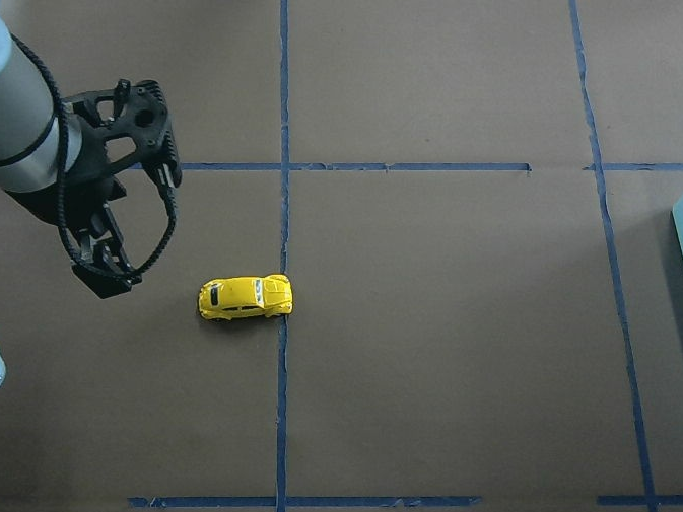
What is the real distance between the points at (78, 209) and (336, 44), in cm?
53.9
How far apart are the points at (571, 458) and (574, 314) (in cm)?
16.4
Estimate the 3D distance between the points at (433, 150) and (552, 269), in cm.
20.7
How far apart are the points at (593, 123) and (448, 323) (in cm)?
34.5
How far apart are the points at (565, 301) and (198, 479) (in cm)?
46.9
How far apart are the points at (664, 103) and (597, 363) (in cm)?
37.1
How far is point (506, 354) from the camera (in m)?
0.817
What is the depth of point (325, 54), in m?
0.961
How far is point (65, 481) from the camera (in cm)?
76.2
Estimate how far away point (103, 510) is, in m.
0.751
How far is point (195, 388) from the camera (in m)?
0.799
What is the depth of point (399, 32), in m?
0.974
